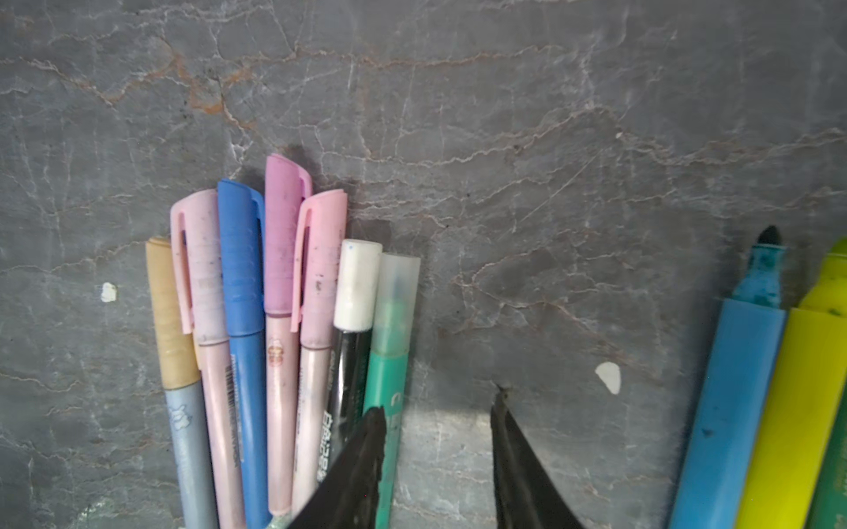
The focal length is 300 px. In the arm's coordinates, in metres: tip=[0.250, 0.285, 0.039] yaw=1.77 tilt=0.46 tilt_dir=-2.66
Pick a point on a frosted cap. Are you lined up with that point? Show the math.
Frosted cap: pixel (398, 267)
Spot straight below the gripper: (441, 382)
Offset right in the image ≈ -0.015 m
Offset up in the image ≈ 0.046 m
Image right, in the arm's axes = (cos(yaw), sin(yaw)) = (cos(1.77), sin(1.77)) = (-0.198, 0.980)
Image up, in the arm's axes = (-sin(yaw), cos(yaw)) = (-0.980, -0.198)
Move = offset right * image right + offset up * image up = -0.015 * (-0.198, 0.980) + 0.046 * (-0.980, -0.198) = (-0.042, -0.024) m
New position = tip + move = (0.250, 0.285) + (-0.042, -0.024) = (0.208, 0.261) m
Distance to move = sqrt((-0.042)^2 + (-0.024)^2) = 0.048 m
Lined up (within 0.02 m)? 0.048 >= 0.02, so no
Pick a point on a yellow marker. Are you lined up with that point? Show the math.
Yellow marker: pixel (789, 432)
Spot straight below the gripper: (441, 382)
Offset right in the image ≈ 0.118 m
Offset up in the image ≈ -0.006 m
Image right, in the arm's axes = (cos(yaw), sin(yaw)) = (cos(1.77), sin(1.77)) = (-0.198, 0.980)
Image up, in the arm's axes = (-sin(yaw), cos(yaw)) = (-0.980, -0.198)
Move = offset right * image right + offset up * image up = 0.118 * (-0.198, 0.980) + (-0.006) * (-0.980, -0.198) = (-0.017, 0.117) m
New position = tip + move = (0.250, 0.285) + (-0.017, 0.117) = (0.233, 0.402) m
Distance to move = sqrt((-0.017)^2 + 0.117^2) = 0.118 m
Lined up (within 0.02 m)? 0.118 >= 0.02, so no
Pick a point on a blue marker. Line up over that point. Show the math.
Blue marker: pixel (748, 335)
Spot straight below the gripper: (441, 382)
Offset right in the image ≈ 0.104 m
Offset up in the image ≈ 0.025 m
Image right, in the arm's axes = (cos(yaw), sin(yaw)) = (cos(1.77), sin(1.77)) = (-0.198, 0.980)
Image up, in the arm's axes = (-sin(yaw), cos(yaw)) = (-0.980, -0.198)
Move = offset right * image right + offset up * image up = 0.104 * (-0.198, 0.980) + 0.025 * (-0.980, -0.198) = (-0.045, 0.097) m
New position = tip + move = (0.250, 0.285) + (-0.045, 0.097) = (0.205, 0.382) m
Distance to move = sqrt((-0.045)^2 + 0.097^2) = 0.107 m
Lined up to begin with (within 0.02 m)? 0.107 >= 0.02, so no
